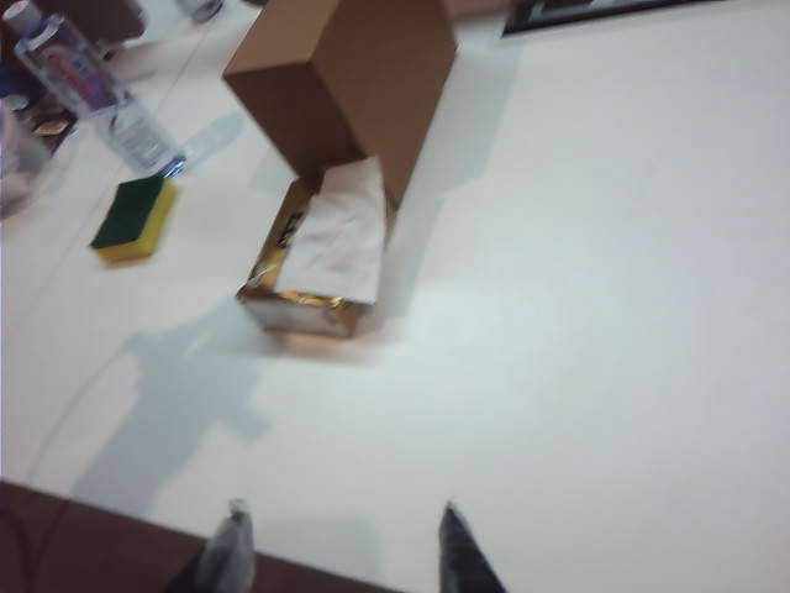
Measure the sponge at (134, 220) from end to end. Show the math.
True size ≈ 11.7 cm
Opposite edges: (115, 261), (157, 174)
Size in pixels = √((157 - 115)² + (261 - 174)²) = 97 px
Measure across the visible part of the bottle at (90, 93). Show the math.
True size ≈ 6.2 cm
Opposite edges: (72, 110), (113, 72)
Size in pixels = √((113 - 72)² + (110 - 72)²) = 56 px
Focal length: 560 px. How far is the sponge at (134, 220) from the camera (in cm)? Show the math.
Distance = focal length · true size / size in pixels = 560 · 11.7 / 97 = 67.5 cm
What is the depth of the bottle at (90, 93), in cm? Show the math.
Distance = focal length · true size / size in pixels = 560 · 6.2 / 56 = 62.0 cm
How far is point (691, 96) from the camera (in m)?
0.498
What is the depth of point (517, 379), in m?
0.419
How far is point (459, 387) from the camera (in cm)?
43.2
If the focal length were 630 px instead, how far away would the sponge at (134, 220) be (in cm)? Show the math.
Distance = focal length · true size / size in pixels = 630 · 11.7 / 97 = 76.0 cm
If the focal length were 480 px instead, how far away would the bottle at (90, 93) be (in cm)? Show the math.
Distance = focal length · true size / size in pixels = 480 · 6.2 / 56 = 53.1 cm
